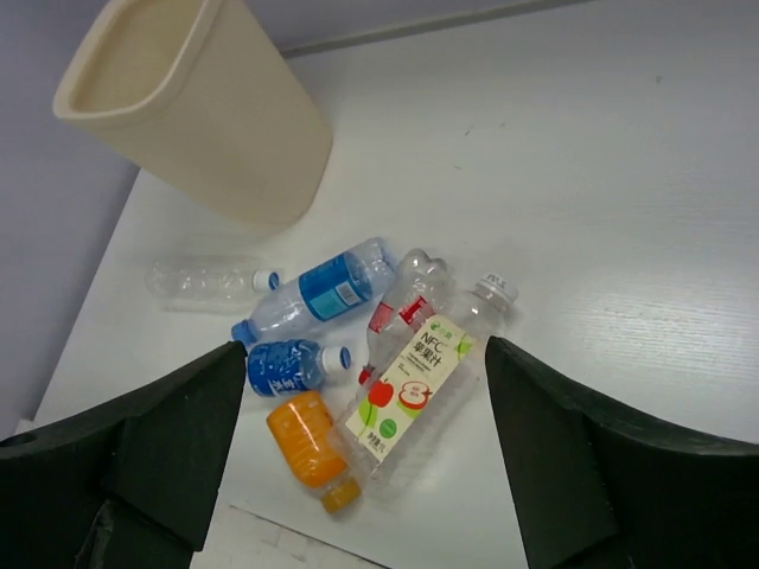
Q: On which side of the blue-labelled bottle at pixel 327,291, right or left as the camera sees it, should a brace go so it doesn't tip when the gripper pushes it sideways?
1. right 2. left
A: 2. left
Q: With respect to the orange bottle at pixel 301,421, does a leftward slide of the gripper in the camera image move it toward it or away from it?
1. toward it 2. away from it
A: 1. toward it
Q: If the items were numbered upward starting from the bottom of the picture, which of the fruit-print bottle at pixel 386,435 or the blue-labelled bottle at pixel 327,291 gets the smaller number?
1. the fruit-print bottle 2. the blue-labelled bottle
A: 1. the fruit-print bottle
